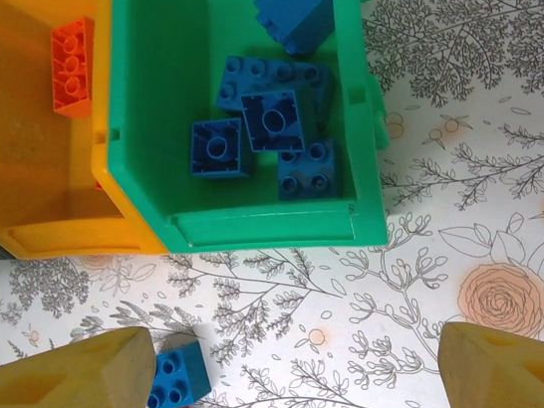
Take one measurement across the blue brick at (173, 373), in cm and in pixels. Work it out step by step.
Real size ≈ 3.2 cm
Edge pixels: (167, 350), (182, 407)
Size in the image = √((182 - 167)² + (407 - 350)²) = 59 px
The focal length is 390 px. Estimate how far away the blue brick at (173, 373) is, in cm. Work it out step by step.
Depth = focal length × real size / size in the image = 390 × 3.2 / 59 = 21.2 cm
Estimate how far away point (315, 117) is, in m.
0.207
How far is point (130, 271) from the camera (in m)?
0.266
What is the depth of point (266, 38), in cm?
24.5
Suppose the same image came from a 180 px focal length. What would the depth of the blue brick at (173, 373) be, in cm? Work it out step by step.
Depth = focal length × real size / size in the image = 180 × 3.2 / 59 = 9.8 cm
